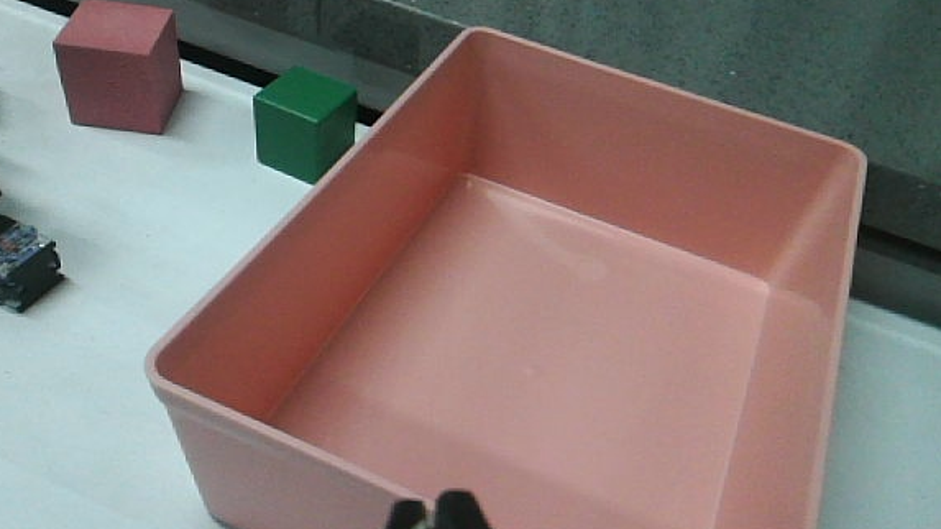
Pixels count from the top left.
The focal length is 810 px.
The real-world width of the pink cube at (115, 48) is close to 80 millimeters.
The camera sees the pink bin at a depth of 483 millimeters.
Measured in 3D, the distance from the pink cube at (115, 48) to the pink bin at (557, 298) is 313 millimeters.
